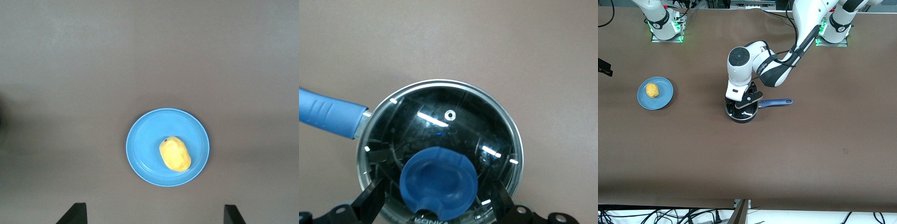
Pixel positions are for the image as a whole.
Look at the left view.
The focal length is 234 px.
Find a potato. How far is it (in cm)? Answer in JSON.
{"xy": [175, 154], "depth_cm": 52.9}
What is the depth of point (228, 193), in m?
0.604
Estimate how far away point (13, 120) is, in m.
0.556
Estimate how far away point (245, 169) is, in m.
0.587
